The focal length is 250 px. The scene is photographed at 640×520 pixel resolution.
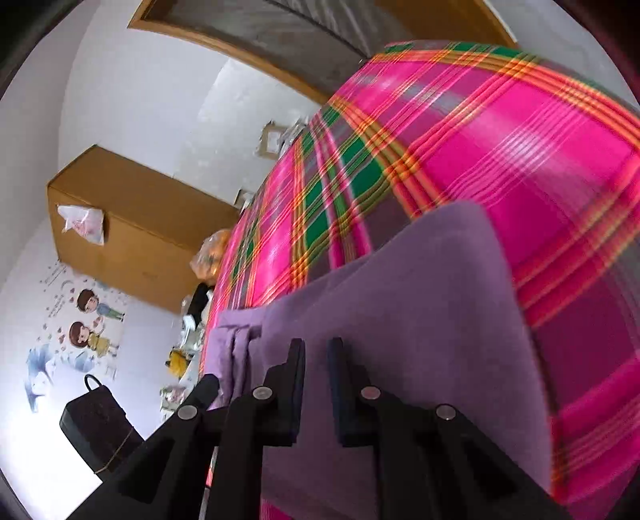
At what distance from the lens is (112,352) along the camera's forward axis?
1.278 metres

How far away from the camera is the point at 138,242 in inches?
45.78

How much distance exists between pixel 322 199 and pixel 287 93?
4.238ft

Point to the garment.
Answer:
[420, 303]

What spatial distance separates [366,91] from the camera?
0.314 m

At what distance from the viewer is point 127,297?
1565mm

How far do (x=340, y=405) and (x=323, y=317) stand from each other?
0.078m

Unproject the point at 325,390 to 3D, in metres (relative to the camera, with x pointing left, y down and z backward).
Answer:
(-0.004, 0.061, -0.127)

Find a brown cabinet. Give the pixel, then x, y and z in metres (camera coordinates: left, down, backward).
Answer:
(132, 223), at (1.047, -0.323, -1.071)

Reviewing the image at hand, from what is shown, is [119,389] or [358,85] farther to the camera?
[119,389]

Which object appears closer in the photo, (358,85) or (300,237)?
(300,237)

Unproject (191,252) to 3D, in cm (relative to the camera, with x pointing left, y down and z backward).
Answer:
(72.3, -16.5, -127.4)

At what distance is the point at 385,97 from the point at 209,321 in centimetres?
60.6

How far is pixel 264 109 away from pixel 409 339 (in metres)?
1.535

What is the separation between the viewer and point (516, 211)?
8.6cm

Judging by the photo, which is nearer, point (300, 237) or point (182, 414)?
point (182, 414)

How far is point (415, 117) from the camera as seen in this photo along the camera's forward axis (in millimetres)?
179

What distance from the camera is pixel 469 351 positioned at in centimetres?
7.6

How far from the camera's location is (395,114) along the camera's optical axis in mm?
210
